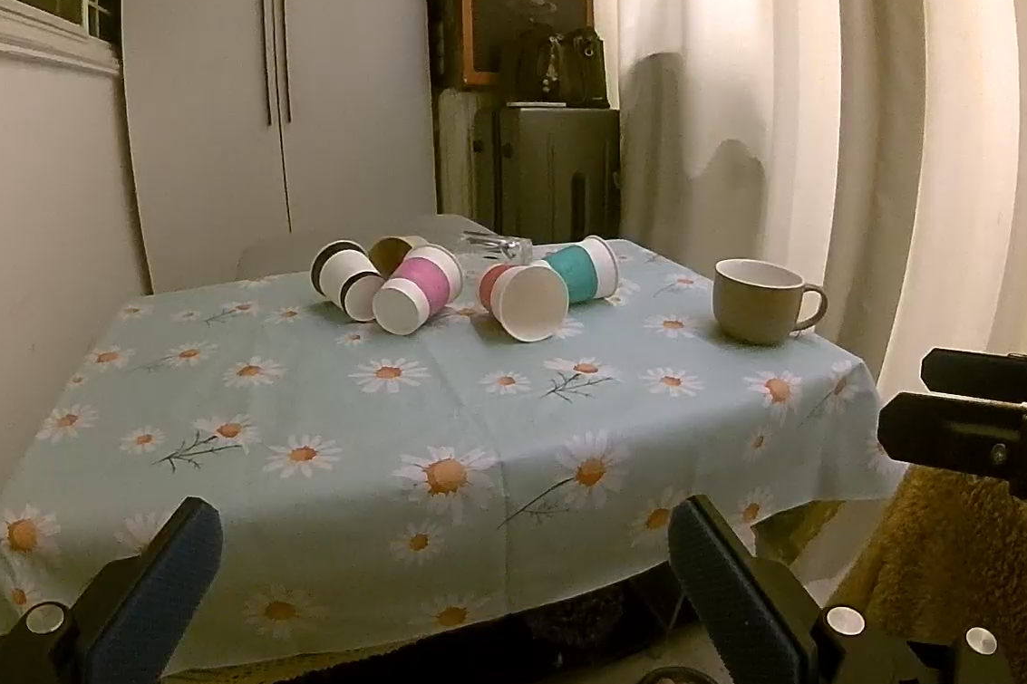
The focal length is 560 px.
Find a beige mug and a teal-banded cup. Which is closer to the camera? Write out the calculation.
Beige mug: at (755, 294), depth ≈ 48.3 cm
Teal-banded cup: at (589, 262), depth ≈ 59.8 cm
Depths: 48.3 < 59.8
Closer: beige mug
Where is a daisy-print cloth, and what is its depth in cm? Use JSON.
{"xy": [453, 475], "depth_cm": 36.2}
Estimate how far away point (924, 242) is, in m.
0.697
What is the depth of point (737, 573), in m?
0.081
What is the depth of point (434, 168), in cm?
182.0
